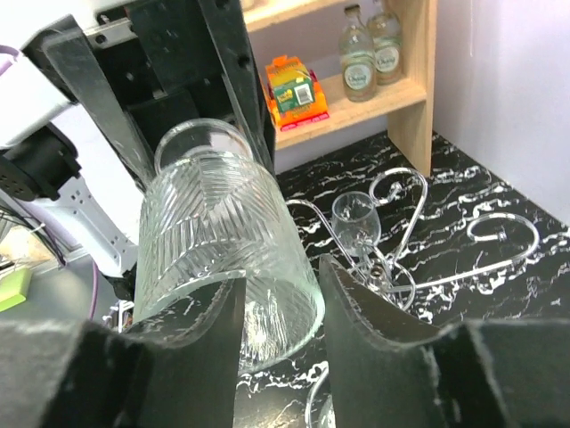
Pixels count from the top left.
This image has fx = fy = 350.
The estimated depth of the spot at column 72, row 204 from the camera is 51 cm.
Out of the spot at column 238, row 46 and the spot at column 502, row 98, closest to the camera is the spot at column 238, row 46.
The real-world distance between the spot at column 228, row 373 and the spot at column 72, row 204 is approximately 51 cm.
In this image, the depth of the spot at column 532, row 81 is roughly 58 cm.
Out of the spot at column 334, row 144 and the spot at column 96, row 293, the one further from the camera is the spot at column 334, row 144.
